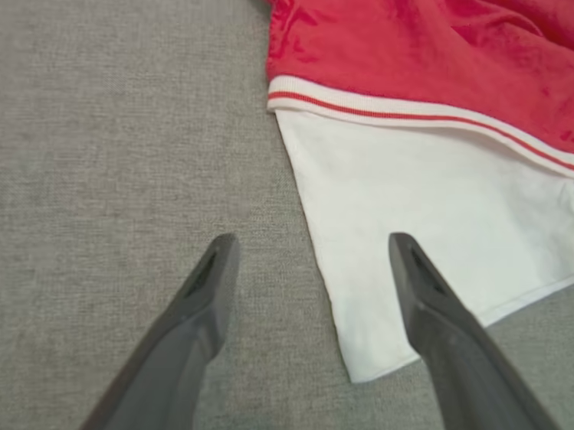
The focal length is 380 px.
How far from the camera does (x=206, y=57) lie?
0.185 m

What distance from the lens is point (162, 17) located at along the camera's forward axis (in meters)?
0.193

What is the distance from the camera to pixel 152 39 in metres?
0.185

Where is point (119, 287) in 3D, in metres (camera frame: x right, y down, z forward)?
(-0.059, 0.026, 0.143)

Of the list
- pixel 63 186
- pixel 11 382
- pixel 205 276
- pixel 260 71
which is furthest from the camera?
pixel 260 71

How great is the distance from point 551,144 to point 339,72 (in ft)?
0.375

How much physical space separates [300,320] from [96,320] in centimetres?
7.1

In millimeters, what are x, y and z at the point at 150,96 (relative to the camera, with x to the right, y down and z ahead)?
(-61, -53, 172)

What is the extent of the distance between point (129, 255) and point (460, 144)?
6.12 inches

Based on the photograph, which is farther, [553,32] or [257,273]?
[553,32]

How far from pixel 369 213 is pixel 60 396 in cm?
12.9

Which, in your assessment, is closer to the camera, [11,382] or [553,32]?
[11,382]

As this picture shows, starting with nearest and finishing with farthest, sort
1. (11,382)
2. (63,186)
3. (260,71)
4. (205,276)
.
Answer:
(205,276) → (11,382) → (63,186) → (260,71)

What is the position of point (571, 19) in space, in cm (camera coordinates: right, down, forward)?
(16.7, -11.5, 19.8)

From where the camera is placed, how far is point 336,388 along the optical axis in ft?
0.469

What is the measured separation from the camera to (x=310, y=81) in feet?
0.582

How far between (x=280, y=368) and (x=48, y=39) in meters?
0.178

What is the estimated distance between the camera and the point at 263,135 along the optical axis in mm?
173

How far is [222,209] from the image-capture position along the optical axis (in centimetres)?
15.8

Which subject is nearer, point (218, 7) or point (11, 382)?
point (11, 382)

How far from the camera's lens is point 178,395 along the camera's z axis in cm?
6.8

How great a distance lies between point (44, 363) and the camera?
132 millimetres

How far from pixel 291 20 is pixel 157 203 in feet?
0.372
